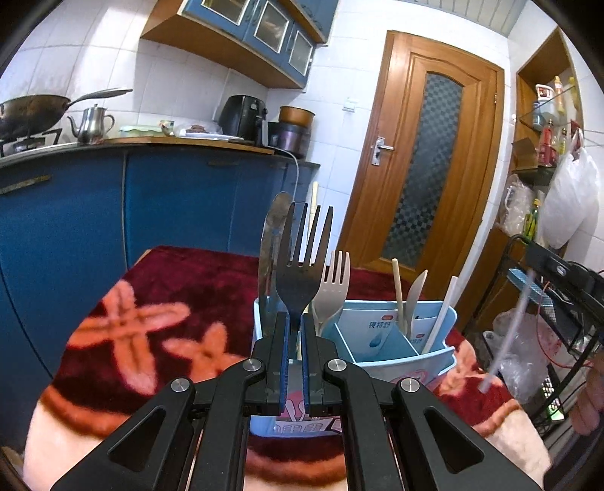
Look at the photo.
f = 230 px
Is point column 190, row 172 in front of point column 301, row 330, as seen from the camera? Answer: no
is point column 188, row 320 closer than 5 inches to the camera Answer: no
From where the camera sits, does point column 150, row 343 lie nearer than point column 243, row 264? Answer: yes
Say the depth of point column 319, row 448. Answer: 5.8 inches
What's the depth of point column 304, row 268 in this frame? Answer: 4.6 inches
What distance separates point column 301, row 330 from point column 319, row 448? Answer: 5.2 inches
